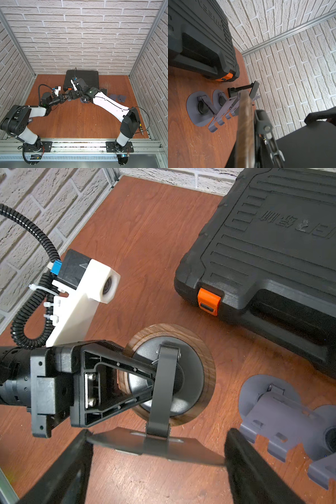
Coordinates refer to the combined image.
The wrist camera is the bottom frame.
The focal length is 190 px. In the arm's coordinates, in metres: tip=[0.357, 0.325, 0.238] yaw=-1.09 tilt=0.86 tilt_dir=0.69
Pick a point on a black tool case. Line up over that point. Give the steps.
Black tool case: at (323, 256)
Going straight down, the gripper lands at: (194, 421)
Gap right in the picture ≈ 0.192 m
Gap up in the picture ≈ 0.201 m
Picture right, in the arm's axes = (cos(yaw), sin(yaw)) = (cos(-1.09), sin(-1.09)) = (0.462, -0.887)
Picture up, in the arm's axes = (-sin(yaw), cos(yaw)) = (0.887, 0.462)
Move = gap right × picture right + gap up × picture up = 0.192 × (0.462, -0.887) + 0.201 × (0.887, 0.462) = (0.267, -0.077) m
Target = tip + move = (0.357, 0.325) + (0.267, -0.077) = (0.624, 0.248) m
Distance to move = √(0.267² + (-0.077)²) = 0.278 m
Lined up to begin with (within 0.02 m)? 0.278 ≥ 0.02, so no
